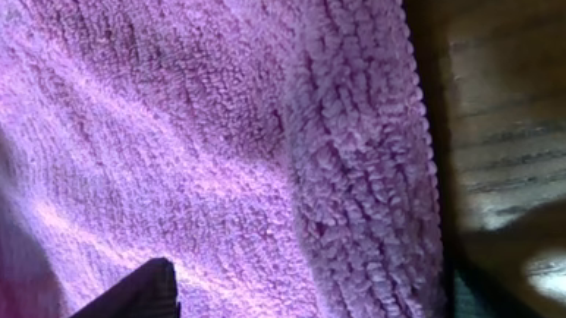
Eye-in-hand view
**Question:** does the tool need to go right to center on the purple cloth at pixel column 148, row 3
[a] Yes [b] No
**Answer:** b

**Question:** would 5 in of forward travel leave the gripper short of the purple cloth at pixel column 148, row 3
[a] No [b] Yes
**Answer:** a

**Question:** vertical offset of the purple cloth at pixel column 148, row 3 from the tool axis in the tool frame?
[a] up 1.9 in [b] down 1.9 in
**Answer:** a

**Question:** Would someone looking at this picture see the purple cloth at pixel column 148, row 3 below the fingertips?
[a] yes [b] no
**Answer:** b

